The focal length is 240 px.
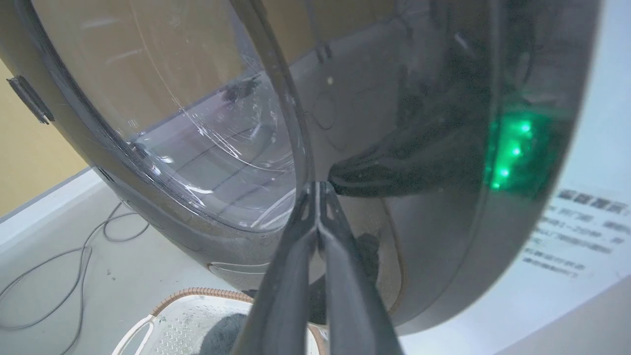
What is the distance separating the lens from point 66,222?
0.774 m

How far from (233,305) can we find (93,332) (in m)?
0.394

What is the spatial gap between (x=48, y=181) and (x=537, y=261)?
47.38 inches

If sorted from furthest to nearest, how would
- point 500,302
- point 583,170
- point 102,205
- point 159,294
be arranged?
point 102,205 → point 159,294 → point 500,302 → point 583,170

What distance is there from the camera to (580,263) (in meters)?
0.094

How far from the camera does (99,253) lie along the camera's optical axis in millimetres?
671

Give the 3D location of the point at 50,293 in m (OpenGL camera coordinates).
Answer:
(-0.698, -0.311, -0.593)

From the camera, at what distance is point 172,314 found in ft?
1.349

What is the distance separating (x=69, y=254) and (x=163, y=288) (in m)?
0.371

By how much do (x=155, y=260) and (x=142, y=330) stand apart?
30.7 cm

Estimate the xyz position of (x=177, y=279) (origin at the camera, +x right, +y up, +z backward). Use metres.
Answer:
(-0.340, -0.259, -0.592)

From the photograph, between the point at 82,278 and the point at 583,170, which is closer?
the point at 583,170

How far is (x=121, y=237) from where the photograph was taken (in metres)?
0.706

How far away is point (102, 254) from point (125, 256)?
3.20 inches

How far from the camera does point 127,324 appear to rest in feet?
1.721

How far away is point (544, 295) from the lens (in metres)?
0.116

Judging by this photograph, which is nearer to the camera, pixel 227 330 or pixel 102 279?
pixel 227 330

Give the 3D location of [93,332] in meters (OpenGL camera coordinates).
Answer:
(-0.503, -0.357, -0.517)

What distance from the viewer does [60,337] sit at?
51.1 centimetres

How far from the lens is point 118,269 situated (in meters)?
0.628

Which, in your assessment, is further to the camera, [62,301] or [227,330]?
[62,301]

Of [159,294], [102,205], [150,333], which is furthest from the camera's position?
[102,205]

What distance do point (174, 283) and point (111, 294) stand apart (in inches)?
6.51
